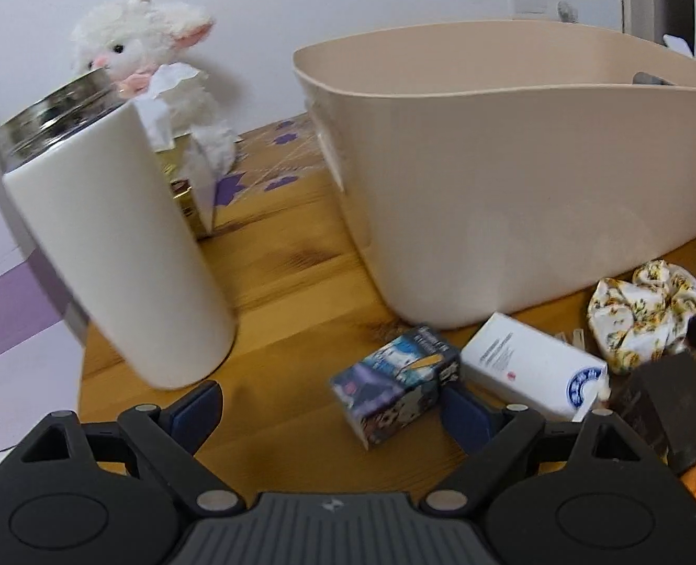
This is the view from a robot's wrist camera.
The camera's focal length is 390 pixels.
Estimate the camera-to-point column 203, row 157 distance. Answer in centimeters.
Approximately 32.3 centimetres
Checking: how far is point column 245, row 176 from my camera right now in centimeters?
Approximately 35.9 centimetres
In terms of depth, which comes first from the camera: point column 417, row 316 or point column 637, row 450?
Point column 637, row 450
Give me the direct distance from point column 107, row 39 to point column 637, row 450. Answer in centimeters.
Approximately 43.3 centimetres
